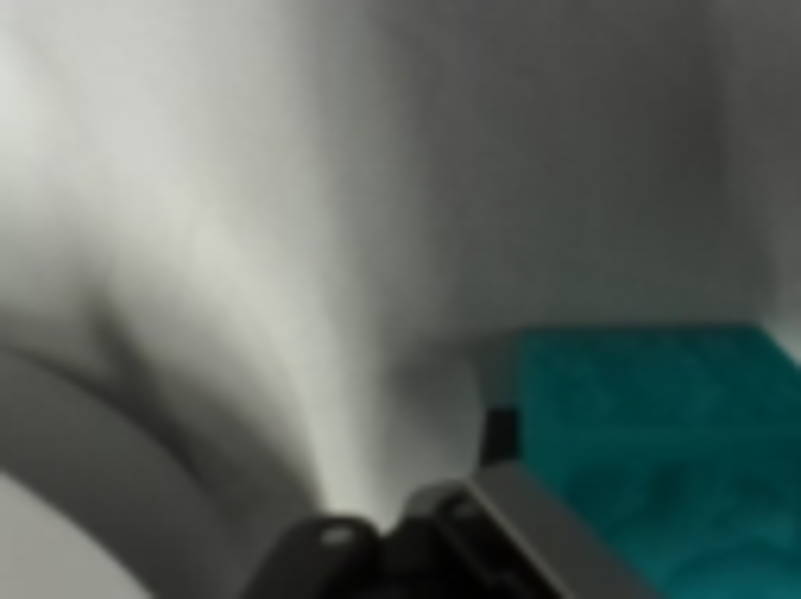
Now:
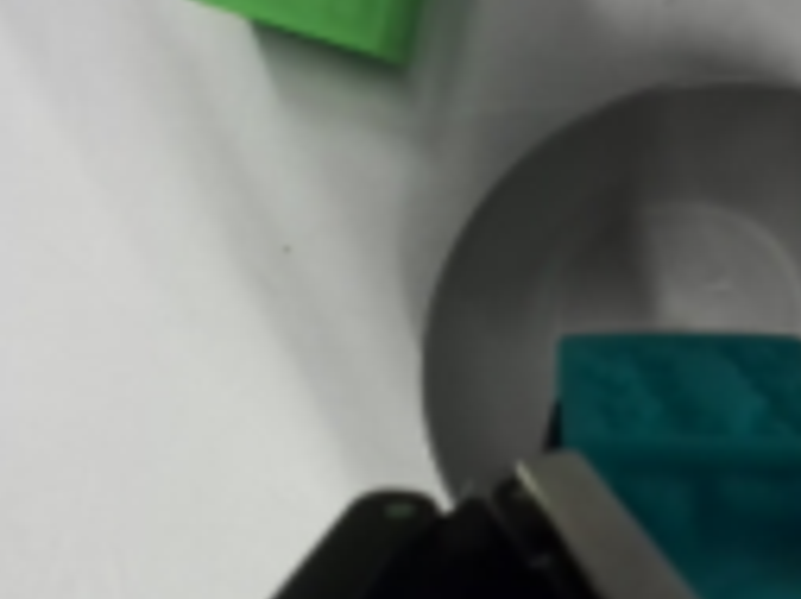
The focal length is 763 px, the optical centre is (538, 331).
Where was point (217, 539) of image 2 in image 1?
out of view
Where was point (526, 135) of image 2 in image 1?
out of view
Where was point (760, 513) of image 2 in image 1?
moved
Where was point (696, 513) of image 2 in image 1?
moved
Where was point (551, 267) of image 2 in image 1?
out of view
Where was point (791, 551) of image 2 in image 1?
moved
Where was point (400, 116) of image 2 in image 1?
out of view
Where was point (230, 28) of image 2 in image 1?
out of view
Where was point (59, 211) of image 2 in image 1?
out of view
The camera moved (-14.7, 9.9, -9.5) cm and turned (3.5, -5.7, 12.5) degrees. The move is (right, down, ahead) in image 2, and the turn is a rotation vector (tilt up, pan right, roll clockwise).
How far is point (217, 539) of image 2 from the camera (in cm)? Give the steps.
Same point in image 1: out of view, so can't triangulate
Estimated depth: about 30.4 cm
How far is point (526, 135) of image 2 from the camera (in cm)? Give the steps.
Same point in image 1: out of view, so can't triangulate
Estimated depth: about 26.6 cm
